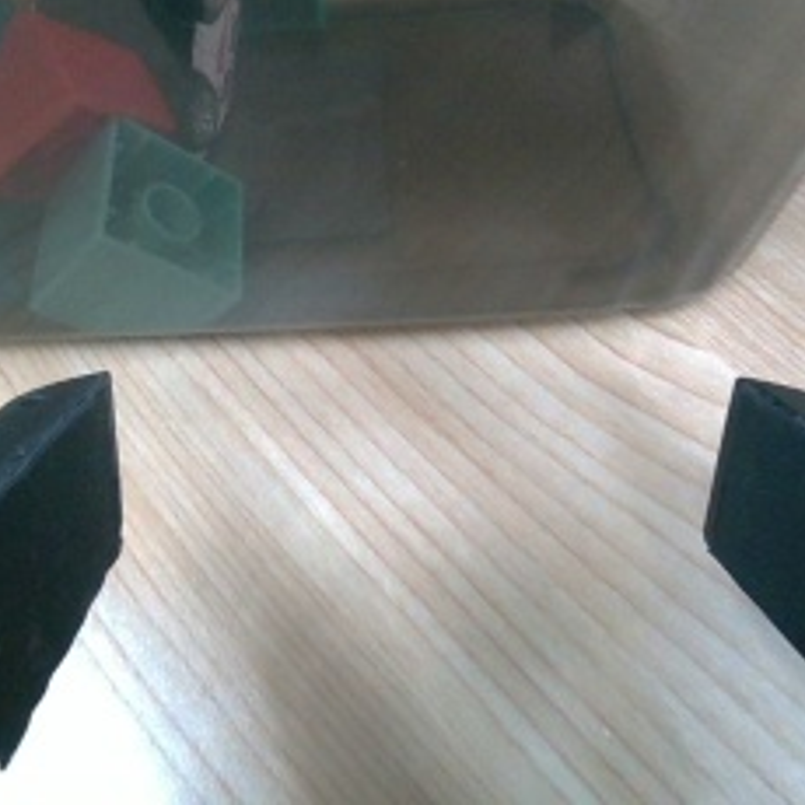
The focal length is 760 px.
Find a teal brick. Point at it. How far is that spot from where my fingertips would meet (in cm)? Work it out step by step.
Where the fingertips would meet: at (398, 428), depth ≈ 11.2 cm
Teal brick: at (141, 236), depth ≈ 13.1 cm
Forward = object depth - fingertip depth = 13.1 - 11.2 = 1.9 cm
Right of the fingertips ≈ -4.3 cm
Down from the fingertips ≈ -3.2 cm
Straight-line distance = √(forward² + right² + down²) = √(1.9² + (-4.3)² + (-3.2)²) = 5.7 cm
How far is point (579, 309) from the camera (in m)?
0.15
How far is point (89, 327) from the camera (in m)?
0.15
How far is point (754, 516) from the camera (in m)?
0.09
